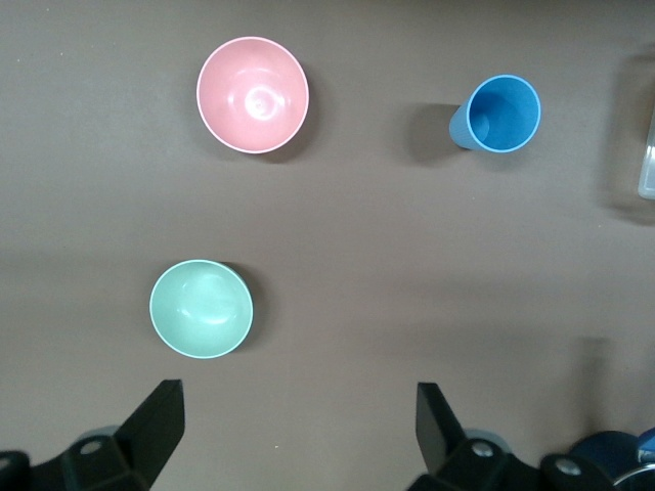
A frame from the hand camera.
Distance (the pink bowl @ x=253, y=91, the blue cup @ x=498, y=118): 32.1 cm.
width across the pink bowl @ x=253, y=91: 13.5 cm.
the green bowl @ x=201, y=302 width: 13.8 cm.
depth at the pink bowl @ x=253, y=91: 51.7 cm.
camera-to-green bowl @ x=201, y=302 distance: 56.9 cm.
